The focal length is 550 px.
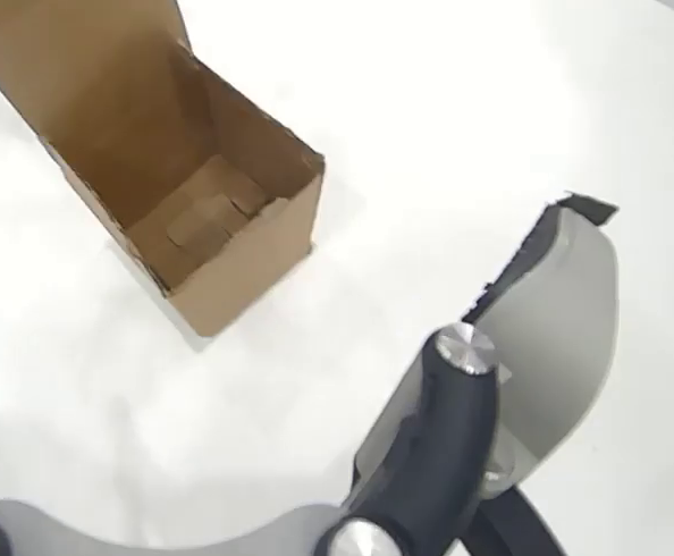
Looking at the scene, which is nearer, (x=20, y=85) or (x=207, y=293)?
(x=20, y=85)

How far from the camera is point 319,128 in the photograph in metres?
0.323

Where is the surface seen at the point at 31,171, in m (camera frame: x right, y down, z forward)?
(-0.190, -0.064, 0.304)

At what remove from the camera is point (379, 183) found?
0.317 metres

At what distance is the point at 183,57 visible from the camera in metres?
0.227

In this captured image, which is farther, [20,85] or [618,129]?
[618,129]

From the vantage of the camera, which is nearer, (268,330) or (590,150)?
(268,330)

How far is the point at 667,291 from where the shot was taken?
1.019 feet

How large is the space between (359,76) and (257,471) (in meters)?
0.232

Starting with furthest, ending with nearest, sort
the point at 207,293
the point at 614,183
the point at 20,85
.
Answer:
the point at 614,183 > the point at 207,293 > the point at 20,85

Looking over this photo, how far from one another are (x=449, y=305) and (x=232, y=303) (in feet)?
0.367

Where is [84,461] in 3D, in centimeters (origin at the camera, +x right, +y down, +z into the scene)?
(-12.6, 9.5, 27.0)

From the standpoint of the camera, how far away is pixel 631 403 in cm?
29.6

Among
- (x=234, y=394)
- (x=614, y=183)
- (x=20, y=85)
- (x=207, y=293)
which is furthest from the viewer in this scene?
(x=614, y=183)

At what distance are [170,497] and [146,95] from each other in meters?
0.195

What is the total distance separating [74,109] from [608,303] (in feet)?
0.651

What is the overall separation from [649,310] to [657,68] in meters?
0.148

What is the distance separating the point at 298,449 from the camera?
28.0 cm

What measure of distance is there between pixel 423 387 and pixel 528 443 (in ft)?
0.053

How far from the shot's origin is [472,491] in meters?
0.081

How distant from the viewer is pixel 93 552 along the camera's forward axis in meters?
0.061

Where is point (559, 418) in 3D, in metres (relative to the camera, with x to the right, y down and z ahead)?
(0.031, 0.019, 0.088)

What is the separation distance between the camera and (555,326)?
91 mm
